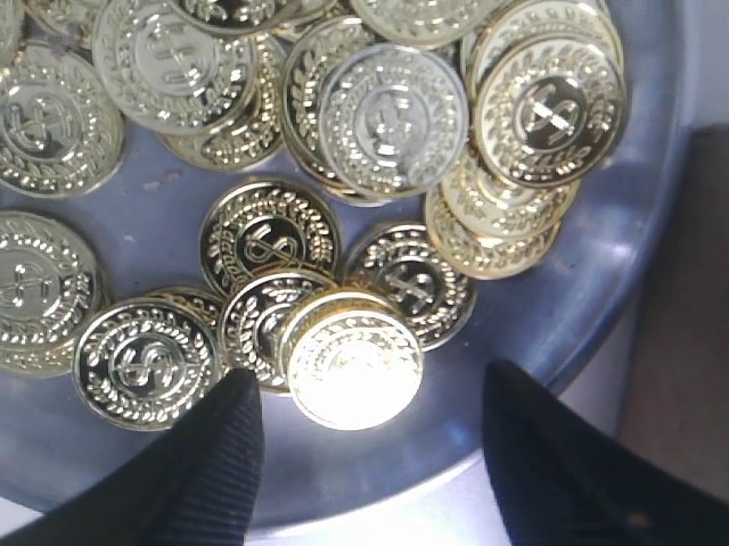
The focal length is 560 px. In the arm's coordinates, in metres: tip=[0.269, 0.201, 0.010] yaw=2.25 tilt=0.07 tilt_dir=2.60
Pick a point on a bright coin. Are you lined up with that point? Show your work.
Bright coin: at (354, 369)
Where the gripper would land: (362, 361)
Gap right in the image ≈ -0.002 m
Gap up in the image ≈ -0.002 m
Image right, in the arm's axes = (cos(yaw), sin(yaw)) = (cos(2.25), sin(2.25)) = (-0.628, 0.778)
Image up, in the arm's axes = (-sin(yaw), cos(yaw)) = (-0.778, -0.628)
Move = gap right · image right + gap up · image up = -0.002 · (-0.628, 0.778) + (-0.002) · (-0.778, -0.628) = (0.003, 0.000) m
New position = tip + move = (0.269, 0.201) + (0.003, 0.000) = (0.272, 0.201) m
Length of the move = √(0.003² + 0.000²) = 0.003 m
Lined up (within 0.02 m)? 0.003 < 0.02, so yes
